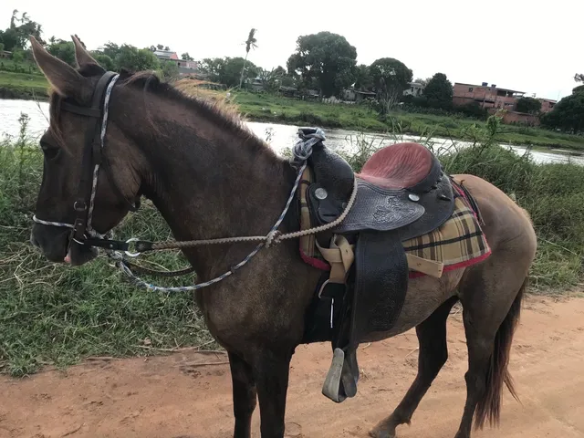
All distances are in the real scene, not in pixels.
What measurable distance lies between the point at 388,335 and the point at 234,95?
4.79 ft

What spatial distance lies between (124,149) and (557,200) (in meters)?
7.95

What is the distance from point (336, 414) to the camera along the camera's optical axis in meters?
2.91

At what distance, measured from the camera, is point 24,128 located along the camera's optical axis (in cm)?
468

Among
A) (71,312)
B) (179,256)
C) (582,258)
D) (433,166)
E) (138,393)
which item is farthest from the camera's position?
(582,258)

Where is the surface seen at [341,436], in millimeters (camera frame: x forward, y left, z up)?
(2711, -324, -1416)

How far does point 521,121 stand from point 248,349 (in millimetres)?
66143

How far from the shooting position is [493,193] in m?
2.62

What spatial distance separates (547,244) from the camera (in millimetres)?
6672

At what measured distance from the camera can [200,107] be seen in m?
1.76

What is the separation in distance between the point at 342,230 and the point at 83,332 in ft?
8.75

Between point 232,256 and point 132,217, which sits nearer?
point 232,256

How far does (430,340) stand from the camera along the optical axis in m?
2.90

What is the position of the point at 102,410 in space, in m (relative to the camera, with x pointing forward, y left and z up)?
(2.74, 1.25, -1.26)

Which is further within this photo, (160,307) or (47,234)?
(160,307)

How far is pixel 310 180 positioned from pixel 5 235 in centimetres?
363

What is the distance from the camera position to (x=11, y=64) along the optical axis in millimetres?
37125

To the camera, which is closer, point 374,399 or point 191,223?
point 191,223

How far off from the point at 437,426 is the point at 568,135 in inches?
2149

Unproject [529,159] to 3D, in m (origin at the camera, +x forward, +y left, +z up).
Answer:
(8.31, -4.74, 1.19)

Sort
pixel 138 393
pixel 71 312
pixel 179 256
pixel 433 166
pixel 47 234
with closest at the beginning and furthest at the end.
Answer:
pixel 47 234, pixel 433 166, pixel 138 393, pixel 71 312, pixel 179 256

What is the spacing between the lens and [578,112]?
5019 cm

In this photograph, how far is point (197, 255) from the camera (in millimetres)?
1804
